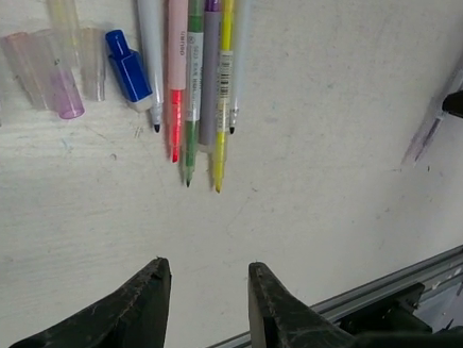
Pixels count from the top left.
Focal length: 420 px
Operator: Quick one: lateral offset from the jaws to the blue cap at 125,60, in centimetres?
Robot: Left by 4.2 centimetres
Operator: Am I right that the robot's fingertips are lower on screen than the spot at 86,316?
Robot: No
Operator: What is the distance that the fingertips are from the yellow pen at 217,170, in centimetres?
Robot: 13.9 centimetres
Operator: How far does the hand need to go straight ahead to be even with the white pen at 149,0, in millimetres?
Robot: 125 millimetres
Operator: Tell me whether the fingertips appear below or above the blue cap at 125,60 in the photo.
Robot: Below
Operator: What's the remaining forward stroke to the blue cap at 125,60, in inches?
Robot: 4.1 inches
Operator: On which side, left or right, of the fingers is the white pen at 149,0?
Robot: Left
